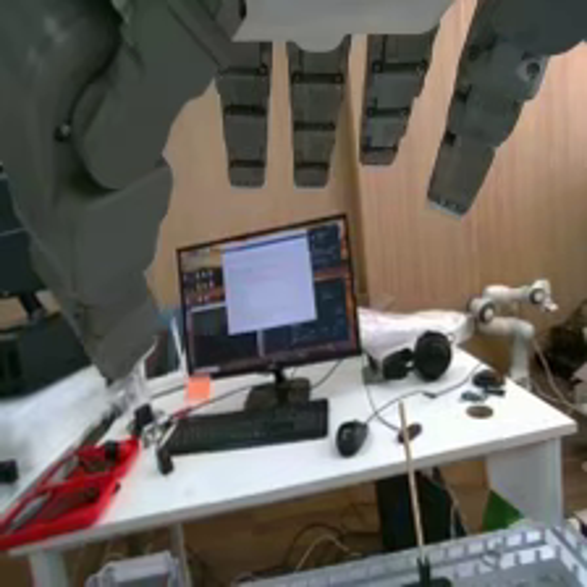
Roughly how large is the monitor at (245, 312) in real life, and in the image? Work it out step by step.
Real span: about 52.9 cm
Edges: (185, 319), (355, 302)
Span in pixels = sqrt((355 - 185)^2 + (319 - 302)^2) = 171 px
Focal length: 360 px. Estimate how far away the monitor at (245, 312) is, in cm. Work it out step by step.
Distance from the camera = focal length * real span / span in pixels = 360 * 52.9 / 171 = 111.4 cm
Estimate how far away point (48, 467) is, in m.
0.990
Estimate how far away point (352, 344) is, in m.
1.067
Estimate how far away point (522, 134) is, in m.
2.601
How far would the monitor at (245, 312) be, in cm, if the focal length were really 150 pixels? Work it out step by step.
Distance from the camera = focal length * real span / span in pixels = 150 * 52.9 / 171 = 46.4 cm
